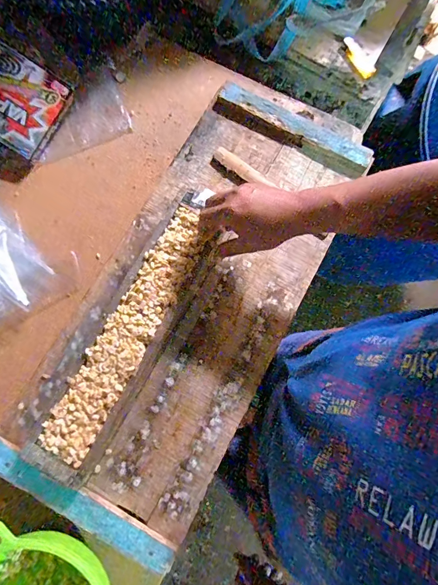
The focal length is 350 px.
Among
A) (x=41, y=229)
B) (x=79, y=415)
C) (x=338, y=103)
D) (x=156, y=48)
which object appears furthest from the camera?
(x=338, y=103)

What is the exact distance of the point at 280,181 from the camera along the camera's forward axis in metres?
0.581

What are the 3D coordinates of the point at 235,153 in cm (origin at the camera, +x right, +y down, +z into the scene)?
(2.5, -22.9, 58.3)

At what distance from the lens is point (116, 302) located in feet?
1.604

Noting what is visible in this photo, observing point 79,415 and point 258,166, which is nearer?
point 79,415

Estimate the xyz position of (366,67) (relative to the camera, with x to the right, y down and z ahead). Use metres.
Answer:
(0.271, -0.415, 0.665)

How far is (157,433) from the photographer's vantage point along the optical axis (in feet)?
1.581

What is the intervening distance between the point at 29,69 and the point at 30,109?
64 mm

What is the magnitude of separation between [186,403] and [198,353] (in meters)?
0.071

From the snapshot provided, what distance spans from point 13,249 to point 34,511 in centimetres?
37.5

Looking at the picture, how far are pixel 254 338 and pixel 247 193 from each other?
208 millimetres

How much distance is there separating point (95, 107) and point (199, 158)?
216 mm

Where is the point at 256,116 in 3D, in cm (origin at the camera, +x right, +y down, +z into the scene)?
(6.1, -29.3, 59.3)

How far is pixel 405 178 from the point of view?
0.402 metres

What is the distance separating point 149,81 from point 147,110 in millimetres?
59

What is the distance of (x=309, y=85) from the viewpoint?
68.9cm

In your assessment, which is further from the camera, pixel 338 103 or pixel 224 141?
pixel 338 103

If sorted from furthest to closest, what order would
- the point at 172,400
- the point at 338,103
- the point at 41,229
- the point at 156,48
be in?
the point at 338,103, the point at 156,48, the point at 41,229, the point at 172,400

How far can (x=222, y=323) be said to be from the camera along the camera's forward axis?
0.522m

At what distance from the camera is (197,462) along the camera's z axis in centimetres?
47.9

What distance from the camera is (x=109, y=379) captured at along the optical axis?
457 mm

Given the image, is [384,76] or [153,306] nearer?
[153,306]

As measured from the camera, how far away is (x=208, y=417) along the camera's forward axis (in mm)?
493
